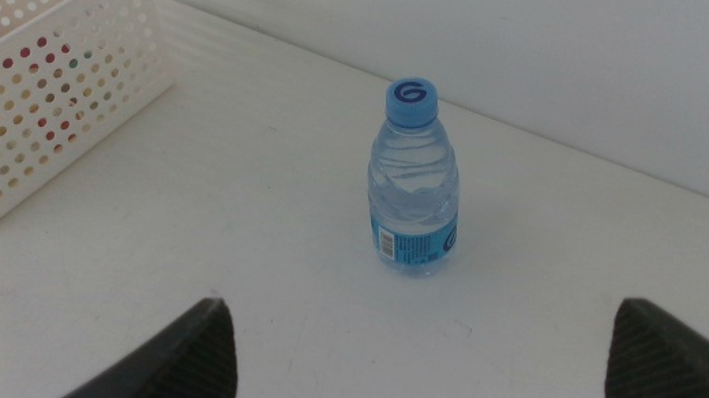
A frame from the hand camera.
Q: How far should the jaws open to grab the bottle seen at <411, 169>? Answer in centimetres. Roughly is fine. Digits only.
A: 6
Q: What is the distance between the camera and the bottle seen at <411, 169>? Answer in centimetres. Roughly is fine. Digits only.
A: 39
